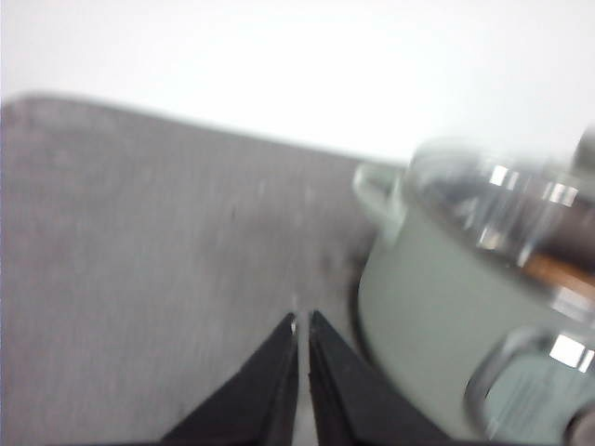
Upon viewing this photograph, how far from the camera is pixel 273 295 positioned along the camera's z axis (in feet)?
1.23

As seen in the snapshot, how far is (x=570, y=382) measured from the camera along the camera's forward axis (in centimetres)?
20.8

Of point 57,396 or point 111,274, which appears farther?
point 111,274

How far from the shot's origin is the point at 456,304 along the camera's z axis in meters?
0.24

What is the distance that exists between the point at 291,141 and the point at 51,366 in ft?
1.82

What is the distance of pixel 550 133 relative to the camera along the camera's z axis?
77.9 centimetres

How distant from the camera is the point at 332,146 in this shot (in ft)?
2.51

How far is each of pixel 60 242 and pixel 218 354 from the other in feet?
0.61

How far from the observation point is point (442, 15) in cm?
66.4

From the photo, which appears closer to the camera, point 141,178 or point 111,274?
point 111,274

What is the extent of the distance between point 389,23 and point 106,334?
59.9 cm

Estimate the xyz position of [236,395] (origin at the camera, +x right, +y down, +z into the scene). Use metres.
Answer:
(-0.014, 0.034, 0.082)

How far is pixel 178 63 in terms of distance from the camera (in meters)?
0.68

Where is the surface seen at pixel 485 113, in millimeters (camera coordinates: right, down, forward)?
(312, -193, 752)

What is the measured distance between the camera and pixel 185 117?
72.2cm

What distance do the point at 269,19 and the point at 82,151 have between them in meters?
0.34

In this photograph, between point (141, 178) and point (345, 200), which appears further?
point (345, 200)

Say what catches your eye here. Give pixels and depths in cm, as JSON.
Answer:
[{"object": "lidded steamer", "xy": [437, 308], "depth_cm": 25.5}]
